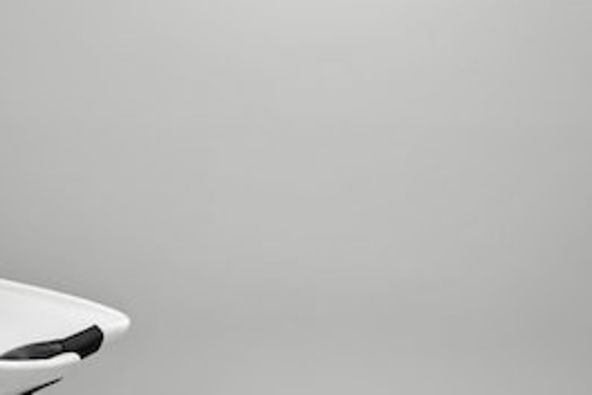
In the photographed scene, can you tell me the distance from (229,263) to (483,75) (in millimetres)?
717

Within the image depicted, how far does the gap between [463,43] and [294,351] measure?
80 centimetres

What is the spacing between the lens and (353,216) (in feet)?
6.30

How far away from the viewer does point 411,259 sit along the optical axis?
1917mm

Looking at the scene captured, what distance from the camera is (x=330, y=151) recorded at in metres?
1.92

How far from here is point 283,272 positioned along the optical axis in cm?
193

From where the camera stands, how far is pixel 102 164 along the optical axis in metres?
1.93

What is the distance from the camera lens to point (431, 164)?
1.91m

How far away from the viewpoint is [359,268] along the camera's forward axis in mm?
1922

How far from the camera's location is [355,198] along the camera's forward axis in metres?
1.92

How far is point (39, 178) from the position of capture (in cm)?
194

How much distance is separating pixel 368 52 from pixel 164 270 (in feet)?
2.22

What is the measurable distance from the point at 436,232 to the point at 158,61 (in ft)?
2.43

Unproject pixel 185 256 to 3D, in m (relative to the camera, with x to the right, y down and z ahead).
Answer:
(-0.25, 0.14, 1.93)

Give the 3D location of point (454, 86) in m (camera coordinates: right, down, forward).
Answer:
(0.36, -0.25, 1.91)

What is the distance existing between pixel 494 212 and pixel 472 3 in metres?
0.48

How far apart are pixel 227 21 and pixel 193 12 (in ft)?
0.26

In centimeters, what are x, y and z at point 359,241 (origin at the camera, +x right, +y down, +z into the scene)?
(15, 10, 192)
